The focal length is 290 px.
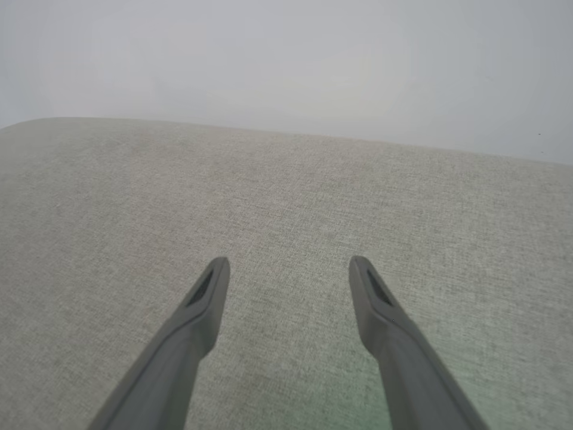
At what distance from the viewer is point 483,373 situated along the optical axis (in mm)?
135

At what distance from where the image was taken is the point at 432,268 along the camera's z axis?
0.18 metres

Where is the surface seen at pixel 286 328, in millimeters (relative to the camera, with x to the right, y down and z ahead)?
(0, 60, 156)

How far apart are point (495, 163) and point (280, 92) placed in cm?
29.8

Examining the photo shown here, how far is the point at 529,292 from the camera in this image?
164 mm

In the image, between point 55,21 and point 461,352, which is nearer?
point 461,352

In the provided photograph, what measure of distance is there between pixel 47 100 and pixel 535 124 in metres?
0.90

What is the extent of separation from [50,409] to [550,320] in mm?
256

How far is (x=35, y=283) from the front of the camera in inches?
7.63

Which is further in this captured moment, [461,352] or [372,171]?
[372,171]

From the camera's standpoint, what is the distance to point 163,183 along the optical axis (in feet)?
0.88

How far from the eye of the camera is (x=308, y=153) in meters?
0.29

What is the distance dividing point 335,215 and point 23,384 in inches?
8.21

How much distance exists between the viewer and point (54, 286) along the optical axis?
0.19 m

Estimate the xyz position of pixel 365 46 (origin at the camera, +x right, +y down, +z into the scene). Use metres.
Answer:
(0.097, -0.208, 0.363)

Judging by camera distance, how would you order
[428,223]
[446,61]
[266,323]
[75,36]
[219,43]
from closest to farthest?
[266,323] < [428,223] < [446,61] < [219,43] < [75,36]

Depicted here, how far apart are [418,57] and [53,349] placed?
17.14 inches

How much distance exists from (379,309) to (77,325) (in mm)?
176

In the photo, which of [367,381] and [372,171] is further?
[372,171]

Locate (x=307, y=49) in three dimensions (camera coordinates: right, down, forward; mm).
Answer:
(27, -219, 390)

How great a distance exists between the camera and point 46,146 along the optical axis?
0.37 metres

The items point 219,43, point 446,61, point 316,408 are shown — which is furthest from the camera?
point 219,43

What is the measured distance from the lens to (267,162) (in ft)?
0.93
